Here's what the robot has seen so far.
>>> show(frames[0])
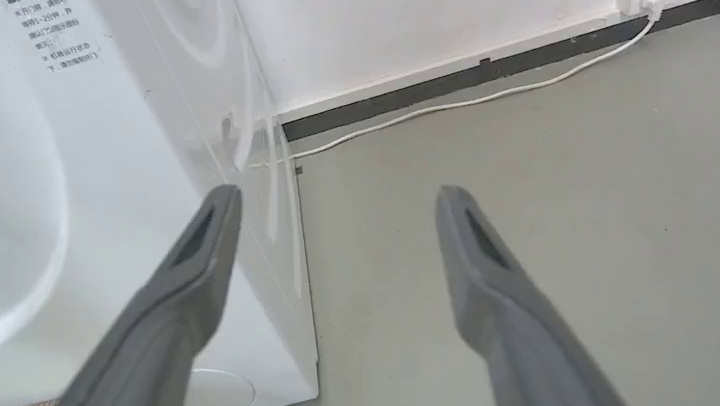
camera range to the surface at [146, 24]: 12.0 inches.
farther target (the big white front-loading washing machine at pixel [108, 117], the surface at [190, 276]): The big white front-loading washing machine at pixel [108, 117].
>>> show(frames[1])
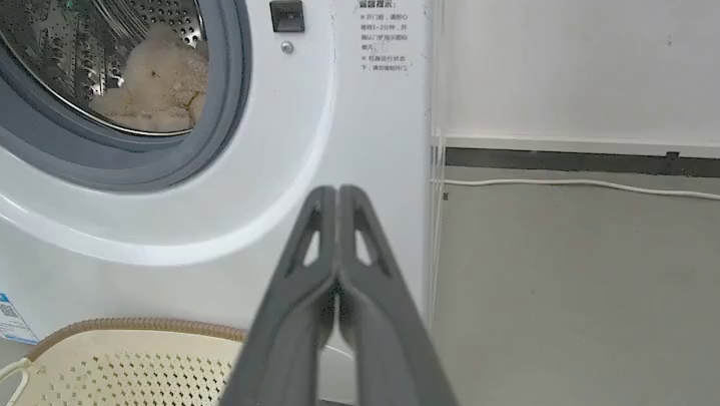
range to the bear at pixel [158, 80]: 23.1 inches.
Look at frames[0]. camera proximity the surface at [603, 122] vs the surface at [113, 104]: The surface at [113, 104].
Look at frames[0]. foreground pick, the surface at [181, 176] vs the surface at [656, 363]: The surface at [181, 176].
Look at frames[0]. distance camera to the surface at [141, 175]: 12.4 inches.
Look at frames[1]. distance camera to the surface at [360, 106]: 13.1 inches.
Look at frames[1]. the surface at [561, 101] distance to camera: 34.1 inches.
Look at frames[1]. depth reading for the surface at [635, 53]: 31.2 inches.
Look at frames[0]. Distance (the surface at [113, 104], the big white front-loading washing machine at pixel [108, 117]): 0.4 inches.
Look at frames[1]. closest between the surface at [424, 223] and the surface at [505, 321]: The surface at [424, 223].
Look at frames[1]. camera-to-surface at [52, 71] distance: 20.4 inches.
